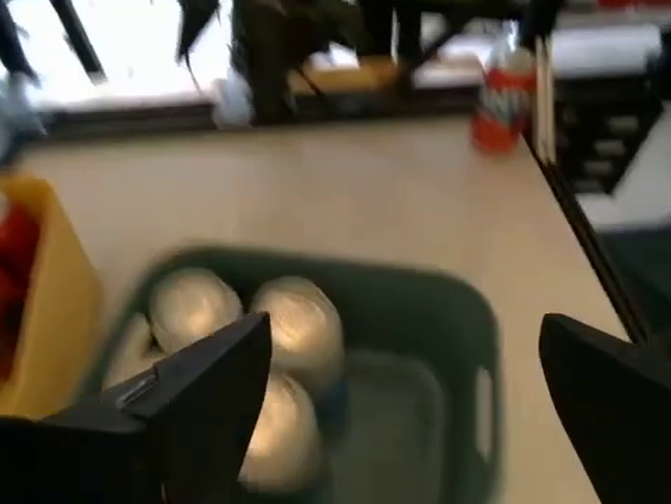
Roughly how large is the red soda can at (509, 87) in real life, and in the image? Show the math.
Real size: about 13.0 cm
Edge pixels: (494, 151), (519, 46)
Size in the image = sqrt((519 - 494)^2 + (151 - 46)^2) = 108 px
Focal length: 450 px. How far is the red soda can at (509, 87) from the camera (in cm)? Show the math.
Distance from the camera = focal length * real size / size in the image = 450 * 13.0 / 108 = 54.2 cm
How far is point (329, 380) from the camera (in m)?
0.327
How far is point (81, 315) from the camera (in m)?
0.415
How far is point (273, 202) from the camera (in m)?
0.576
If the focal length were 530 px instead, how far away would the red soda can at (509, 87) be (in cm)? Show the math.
Distance from the camera = focal length * real size / size in the image = 530 * 13.0 / 108 = 63.8 cm
